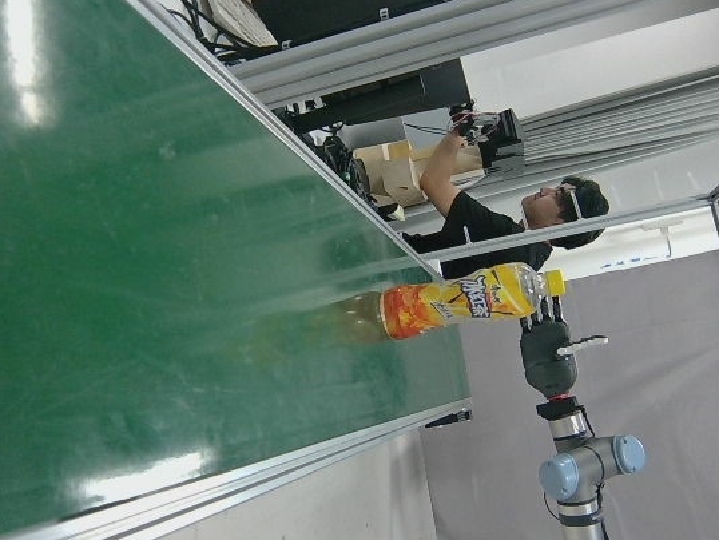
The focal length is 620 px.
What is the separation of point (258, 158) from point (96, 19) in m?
0.177

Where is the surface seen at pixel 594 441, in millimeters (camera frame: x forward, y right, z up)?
(1225, 475, -348)

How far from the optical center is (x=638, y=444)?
3.913ft

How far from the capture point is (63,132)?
267mm

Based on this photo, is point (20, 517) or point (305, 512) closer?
point (20, 517)

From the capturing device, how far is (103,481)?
0.807 feet

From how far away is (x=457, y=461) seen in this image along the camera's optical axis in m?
1.692

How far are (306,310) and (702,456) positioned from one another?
1.426m

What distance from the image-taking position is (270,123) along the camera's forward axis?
51.6cm

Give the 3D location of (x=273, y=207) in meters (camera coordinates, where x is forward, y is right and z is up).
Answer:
(0.483, -0.067, 0.048)

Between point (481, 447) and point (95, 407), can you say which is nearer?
point (95, 407)

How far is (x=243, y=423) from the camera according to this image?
363 millimetres

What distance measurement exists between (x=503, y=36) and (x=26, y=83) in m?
0.506

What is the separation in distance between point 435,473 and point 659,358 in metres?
0.678

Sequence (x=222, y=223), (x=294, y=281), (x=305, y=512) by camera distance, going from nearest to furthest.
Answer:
(x=222, y=223)
(x=294, y=281)
(x=305, y=512)

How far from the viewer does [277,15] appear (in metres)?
1.125

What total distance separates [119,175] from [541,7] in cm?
47.8

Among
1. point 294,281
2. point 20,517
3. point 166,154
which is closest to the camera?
point 20,517

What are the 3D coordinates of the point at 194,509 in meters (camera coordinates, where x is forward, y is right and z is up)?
(0.299, -0.079, -0.115)

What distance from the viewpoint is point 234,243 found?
40.1 centimetres

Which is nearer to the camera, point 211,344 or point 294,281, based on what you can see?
point 211,344

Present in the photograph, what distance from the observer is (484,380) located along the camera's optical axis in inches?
66.87

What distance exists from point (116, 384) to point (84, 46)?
159mm
